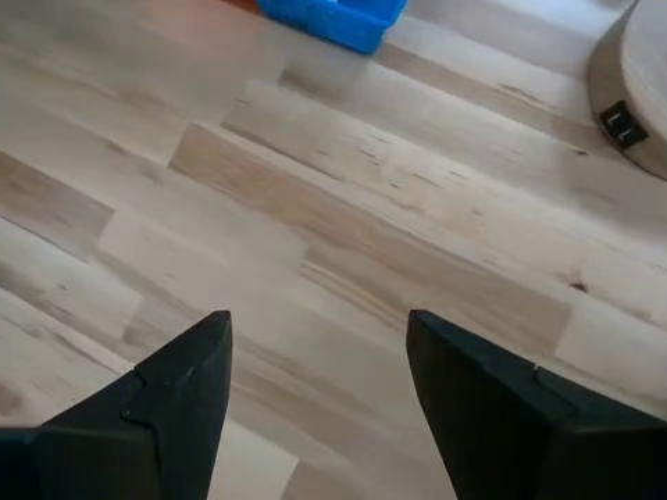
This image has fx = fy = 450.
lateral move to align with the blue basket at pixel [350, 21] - 31 mm right.
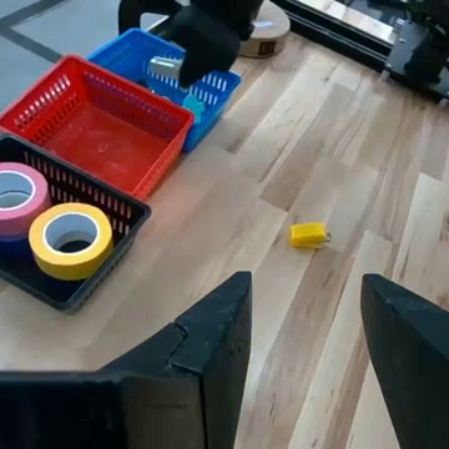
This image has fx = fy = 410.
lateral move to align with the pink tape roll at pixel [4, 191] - 240 mm left.
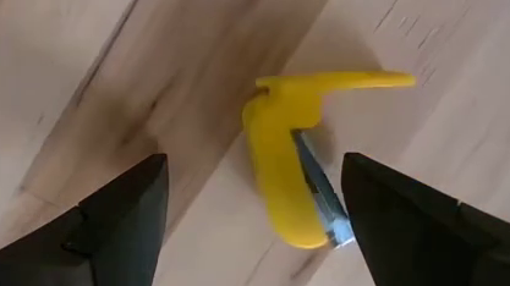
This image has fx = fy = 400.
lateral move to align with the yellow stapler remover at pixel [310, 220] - 12 mm right.
